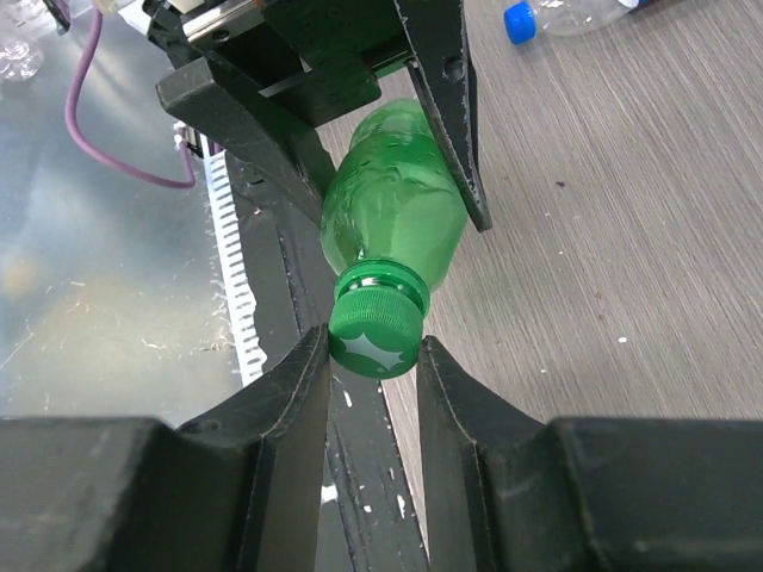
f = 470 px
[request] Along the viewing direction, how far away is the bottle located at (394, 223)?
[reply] Approximately 0.166 m
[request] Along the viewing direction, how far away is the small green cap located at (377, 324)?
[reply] Approximately 0.134 m
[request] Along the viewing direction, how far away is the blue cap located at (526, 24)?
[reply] Approximately 0.388 m
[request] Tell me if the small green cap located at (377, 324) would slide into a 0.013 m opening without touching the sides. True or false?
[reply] False
